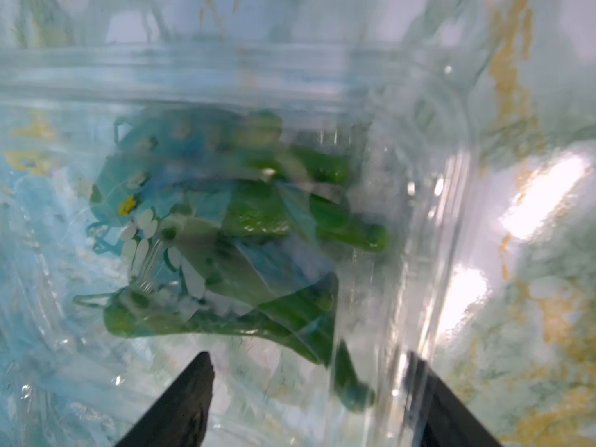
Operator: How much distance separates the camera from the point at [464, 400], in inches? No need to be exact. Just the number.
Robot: 5
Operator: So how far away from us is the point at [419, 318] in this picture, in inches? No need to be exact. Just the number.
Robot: 5
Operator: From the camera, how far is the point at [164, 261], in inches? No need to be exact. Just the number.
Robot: 4
